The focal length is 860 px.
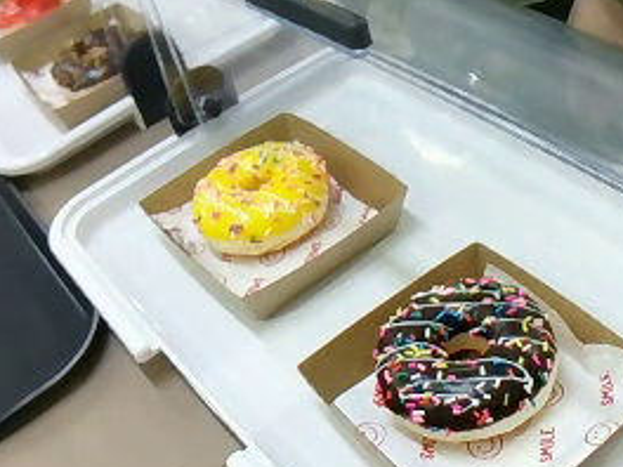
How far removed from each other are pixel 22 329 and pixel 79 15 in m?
0.41

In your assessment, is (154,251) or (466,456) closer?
(466,456)

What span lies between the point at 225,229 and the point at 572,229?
209mm

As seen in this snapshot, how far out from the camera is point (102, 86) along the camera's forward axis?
28.46 inches

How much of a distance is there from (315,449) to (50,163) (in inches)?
14.23

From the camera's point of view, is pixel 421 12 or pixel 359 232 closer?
pixel 421 12

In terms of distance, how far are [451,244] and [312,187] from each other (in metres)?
0.09

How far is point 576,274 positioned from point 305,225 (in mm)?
163

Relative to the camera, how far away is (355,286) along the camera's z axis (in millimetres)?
514

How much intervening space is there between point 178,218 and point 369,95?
0.18m

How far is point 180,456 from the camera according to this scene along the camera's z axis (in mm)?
458

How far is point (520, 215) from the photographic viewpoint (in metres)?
0.52

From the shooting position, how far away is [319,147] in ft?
1.89

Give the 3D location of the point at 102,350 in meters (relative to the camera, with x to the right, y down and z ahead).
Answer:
(-0.131, 0.072, 0.524)

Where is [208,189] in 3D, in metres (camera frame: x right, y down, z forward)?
(-0.065, -0.028, 0.541)

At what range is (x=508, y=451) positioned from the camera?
0.40m

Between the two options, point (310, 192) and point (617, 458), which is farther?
point (310, 192)

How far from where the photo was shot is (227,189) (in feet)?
1.76

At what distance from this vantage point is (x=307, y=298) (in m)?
0.51

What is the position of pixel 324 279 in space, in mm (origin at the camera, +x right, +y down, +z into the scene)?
(8, 28, 520)

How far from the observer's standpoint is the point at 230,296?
0.53 metres
